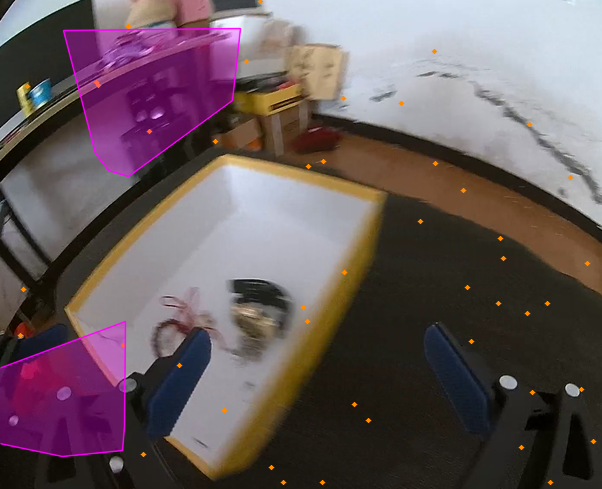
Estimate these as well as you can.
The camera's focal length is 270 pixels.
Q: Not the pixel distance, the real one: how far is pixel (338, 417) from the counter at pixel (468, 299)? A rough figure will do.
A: 22 cm.
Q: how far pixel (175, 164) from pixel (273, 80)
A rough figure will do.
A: 64 cm.
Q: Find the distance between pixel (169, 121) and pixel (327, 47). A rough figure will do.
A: 93 cm.
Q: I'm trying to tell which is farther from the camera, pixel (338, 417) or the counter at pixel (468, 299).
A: The counter at pixel (468, 299).
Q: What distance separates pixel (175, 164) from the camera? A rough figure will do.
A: 103 cm.
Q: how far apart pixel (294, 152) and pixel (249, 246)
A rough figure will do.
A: 121 cm.
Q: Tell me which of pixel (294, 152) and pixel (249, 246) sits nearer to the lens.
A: Pixel (249, 246).
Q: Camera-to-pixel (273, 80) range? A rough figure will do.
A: 115 cm.
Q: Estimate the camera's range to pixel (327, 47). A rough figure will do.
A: 116 cm.
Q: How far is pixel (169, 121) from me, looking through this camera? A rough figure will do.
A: 93 cm.
